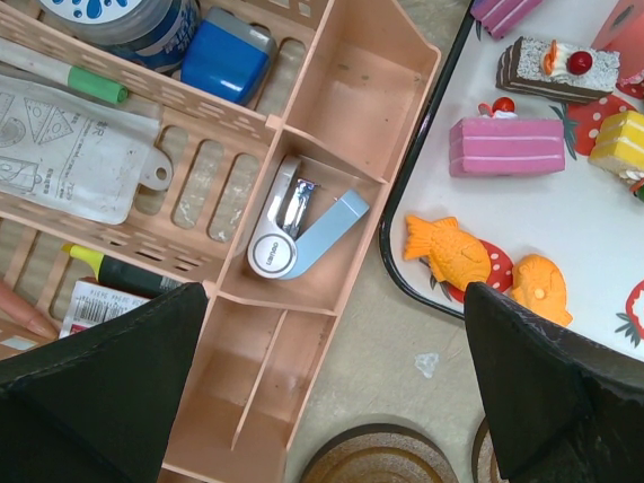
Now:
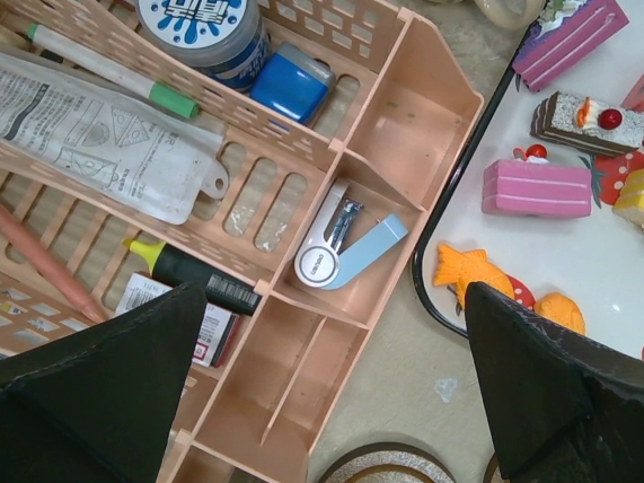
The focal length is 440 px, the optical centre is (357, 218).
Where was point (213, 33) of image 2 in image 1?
[120, 3]
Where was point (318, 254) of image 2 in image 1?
[272, 242]
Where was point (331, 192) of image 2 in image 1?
[279, 173]
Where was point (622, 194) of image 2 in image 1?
[597, 143]
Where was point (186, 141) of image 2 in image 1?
[117, 130]
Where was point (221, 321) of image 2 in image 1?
hidden
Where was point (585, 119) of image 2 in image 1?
[553, 65]
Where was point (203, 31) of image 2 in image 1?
[108, 1]
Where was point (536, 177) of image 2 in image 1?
[504, 134]
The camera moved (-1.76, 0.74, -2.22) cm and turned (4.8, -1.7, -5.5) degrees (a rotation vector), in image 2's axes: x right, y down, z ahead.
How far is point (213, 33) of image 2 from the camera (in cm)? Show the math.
Same point in image 1: (120, 3)
Lens distortion: small
With the camera's turn undone = (120, 3) rotated by (-4.8, 1.7, 5.5) degrees = (164, 30)
Parallax in x = 164 − 213 = -49 px
Pixels from centre = 164 − 357 = -193 px
Depth = (focal length × move right − pixels from centre × move ahead) / parallax = (440 × (-1.76) − (-193) × (-2.22)) / (-49) = (-774.4 − 428.46) / (-49) = -1202.86 / (-49) = 24.5 cm
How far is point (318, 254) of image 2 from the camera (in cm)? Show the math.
Same point in image 1: (272, 242)
Lens distortion: small
With the camera's turn undone = (272, 242) rotated by (-4.8, 1.7, 5.5) degrees = (281, 271)
Parallax in x = 281 − 318 = -37 px
Pixels from centre = 281 − 357 = -76 px
Depth = (focal length × move right − pixels from centre × move ahead) / parallax = (440 × (-1.76) − (-76) × (-2.22)) / (-37) = (-774.4 − 168.72) / (-37) = -943.12 / (-37) = 25.5 cm
